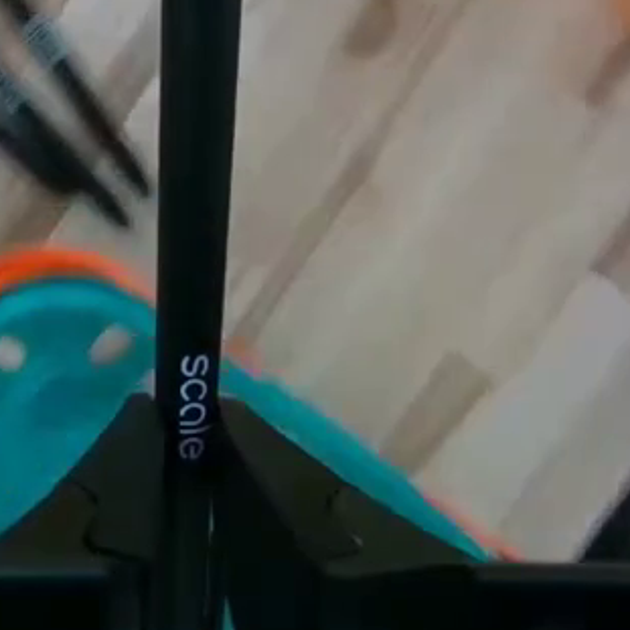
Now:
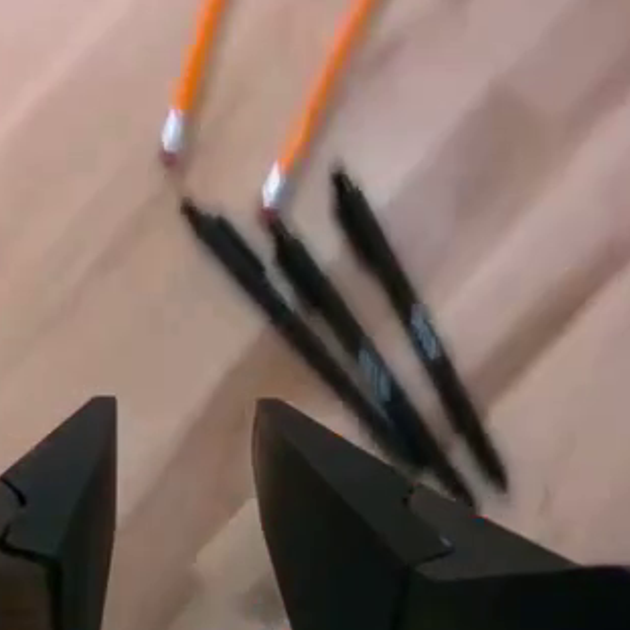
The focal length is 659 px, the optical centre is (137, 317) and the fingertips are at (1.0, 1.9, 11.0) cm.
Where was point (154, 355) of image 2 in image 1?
out of view
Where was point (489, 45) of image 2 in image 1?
out of view
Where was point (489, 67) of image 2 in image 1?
out of view
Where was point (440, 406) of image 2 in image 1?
[80, 121]
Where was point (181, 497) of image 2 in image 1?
out of view
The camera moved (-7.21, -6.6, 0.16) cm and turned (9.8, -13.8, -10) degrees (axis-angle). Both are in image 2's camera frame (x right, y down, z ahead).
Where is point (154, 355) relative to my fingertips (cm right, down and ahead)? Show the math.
Same point in image 1: out of view, so can't triangulate
Depth ≈ 27.8 cm
Right of the camera = (x - centre x) * depth / focal length = (154 - 137) * 27.8 / 659 = 0.7 cm
Down from the camera = (y - centre y) * depth / focal length = (355 - 317) * 27.8 / 659 = 1.6 cm
From the fingertips = (right, down, depth) - fingertips = (0.7, 1.6, 27.8) - (1.0, 1.9, 11.0) = (-0.3, -0.3, 16.8) cm
Between the fingers? no
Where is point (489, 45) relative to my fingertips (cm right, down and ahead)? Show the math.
Same point in image 1: out of view, so can't triangulate
Depth ≈ 25.5 cm
Right of the camera ≈ 13.8 cm
Down from the camera ≈ -10.7 cm
From the fingertips = (right, down, depth) - fingertips = (13.8, -10.7, 25.5) - (1.0, 1.9, 11.0) = (12.8, -12.6, 14.5) cm
Between the fingers? no
